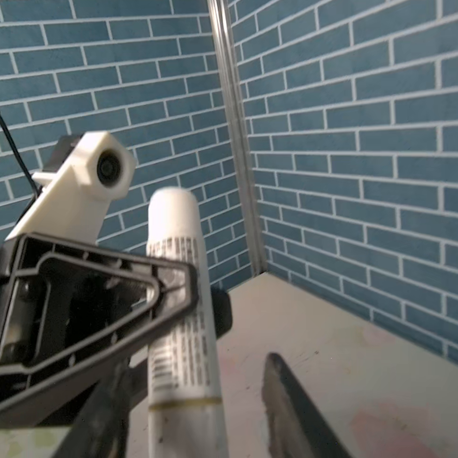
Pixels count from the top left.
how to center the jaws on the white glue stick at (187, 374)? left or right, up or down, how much 0.001 m to the left / 0.008 m down.
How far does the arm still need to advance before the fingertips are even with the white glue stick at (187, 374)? 0.005 m.
